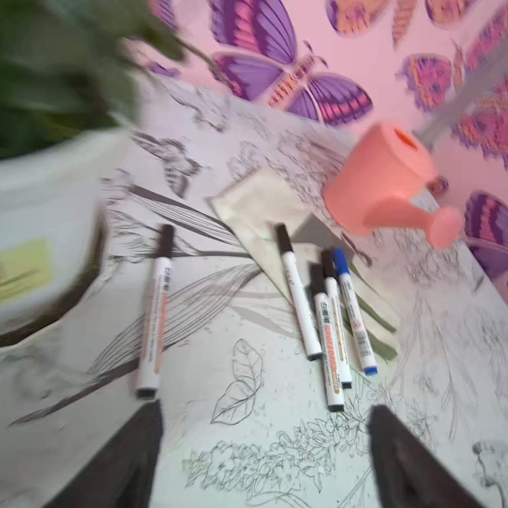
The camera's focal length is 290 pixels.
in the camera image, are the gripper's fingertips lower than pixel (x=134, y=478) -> no
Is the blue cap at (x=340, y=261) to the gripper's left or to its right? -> right
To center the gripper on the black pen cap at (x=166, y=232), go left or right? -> left
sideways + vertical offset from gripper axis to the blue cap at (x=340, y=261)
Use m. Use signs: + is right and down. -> (0.093, 0.075)
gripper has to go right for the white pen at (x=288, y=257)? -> yes
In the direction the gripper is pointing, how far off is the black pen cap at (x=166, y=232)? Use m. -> 0.194
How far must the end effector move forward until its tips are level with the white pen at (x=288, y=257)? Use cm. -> 21.2
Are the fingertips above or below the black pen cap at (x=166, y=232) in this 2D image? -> below
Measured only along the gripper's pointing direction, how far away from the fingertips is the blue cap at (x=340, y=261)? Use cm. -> 24.4
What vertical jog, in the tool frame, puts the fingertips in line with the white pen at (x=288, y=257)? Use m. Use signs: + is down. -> 0.053
